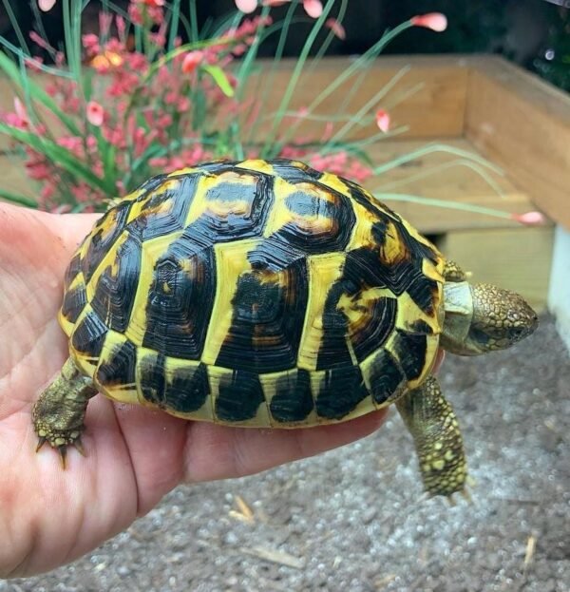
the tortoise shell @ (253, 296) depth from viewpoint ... 39.5 centimeters
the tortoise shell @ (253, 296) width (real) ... 9.5 centimeters
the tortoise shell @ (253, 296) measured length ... 13.5 centimeters
